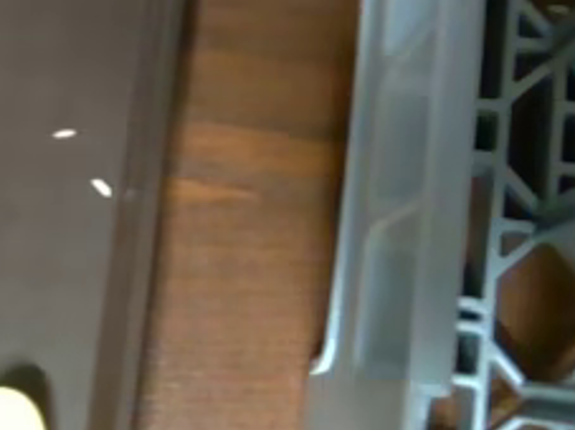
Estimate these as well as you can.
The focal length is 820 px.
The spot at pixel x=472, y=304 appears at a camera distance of 252 millimetres.
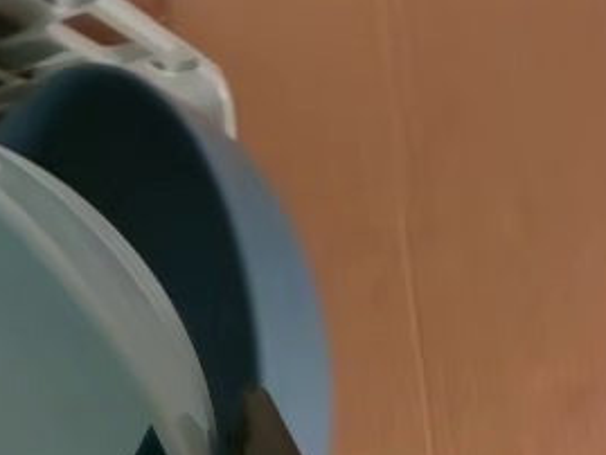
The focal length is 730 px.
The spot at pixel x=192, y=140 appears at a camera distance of 185 millimetres.
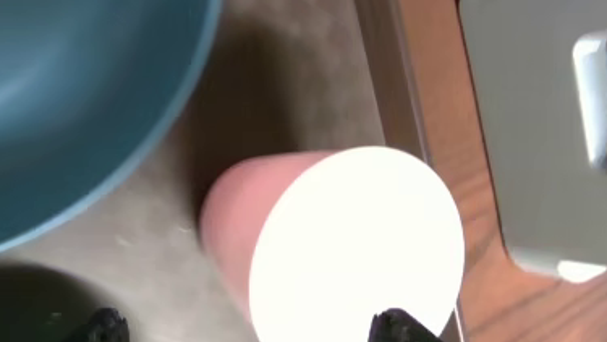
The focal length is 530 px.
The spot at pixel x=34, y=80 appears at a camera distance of 186 millimetres.
